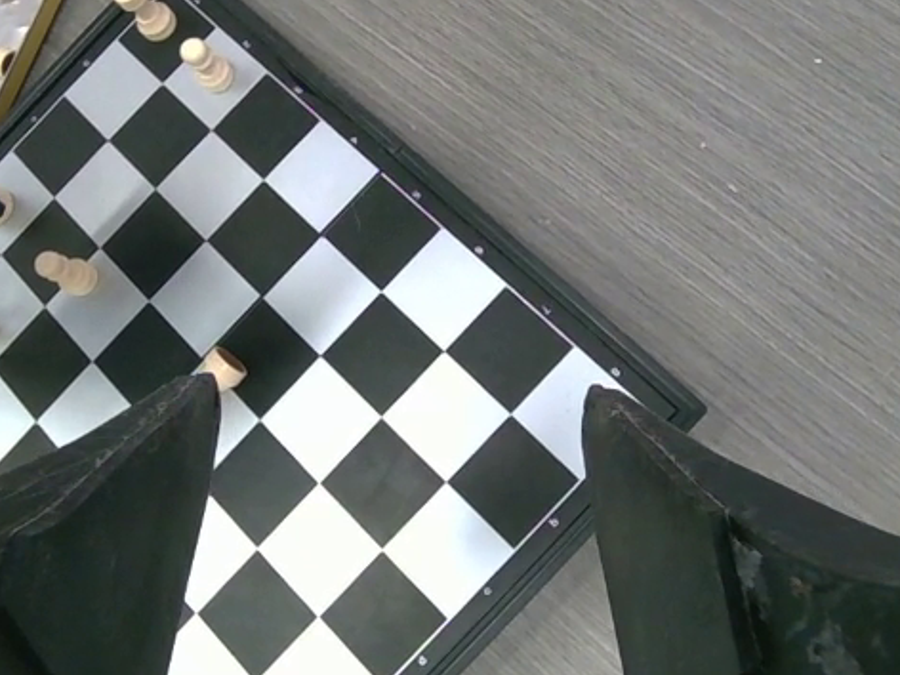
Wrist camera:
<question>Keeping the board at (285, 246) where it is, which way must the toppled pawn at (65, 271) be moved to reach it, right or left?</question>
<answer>right</answer>
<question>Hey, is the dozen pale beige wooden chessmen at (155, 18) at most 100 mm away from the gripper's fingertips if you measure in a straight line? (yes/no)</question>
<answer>No.</answer>
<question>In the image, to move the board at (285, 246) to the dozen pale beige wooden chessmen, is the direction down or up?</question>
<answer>up</answer>
